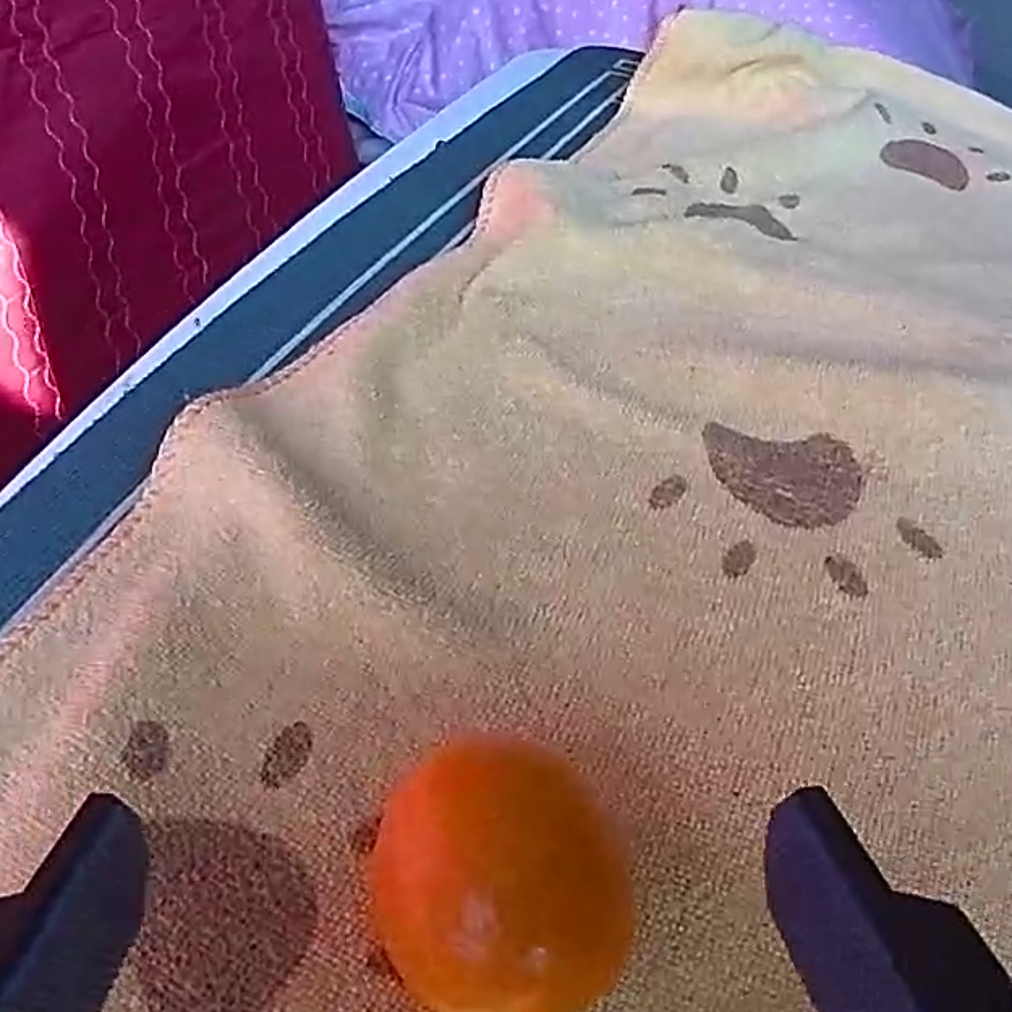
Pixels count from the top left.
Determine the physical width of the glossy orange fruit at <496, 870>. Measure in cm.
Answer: approx. 3.7cm
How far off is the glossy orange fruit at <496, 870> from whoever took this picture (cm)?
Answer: approx. 12.8cm
